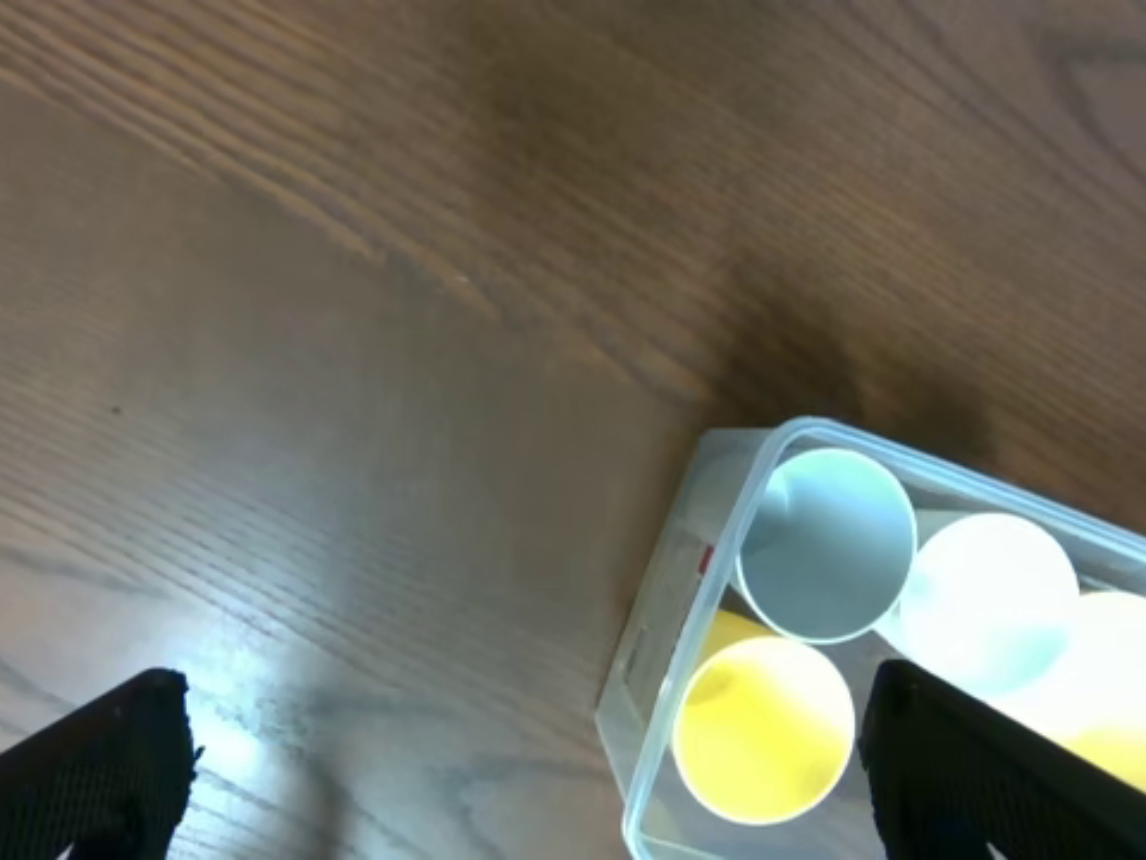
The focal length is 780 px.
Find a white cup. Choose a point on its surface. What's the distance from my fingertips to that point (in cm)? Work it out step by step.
Where the fingertips would meet: pixel (506, 705), depth ≈ 9.5 cm
White cup: pixel (827, 553), depth ≈ 35.3 cm
Ahead = object depth - fingertip depth = 35.3 - 9.5 = 25.8 cm
Right of the fingertips ≈ 14.4 cm
Down from the fingertips ≈ 2.2 cm
Straight-line distance = sqrt(ahead^2 + right^2 + down^2) = sqrt(25.8^2 + 14.4^2 + 2.2^2) = 29.6 cm
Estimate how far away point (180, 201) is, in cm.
34.3
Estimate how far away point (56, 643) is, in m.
0.351
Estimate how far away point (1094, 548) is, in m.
0.321
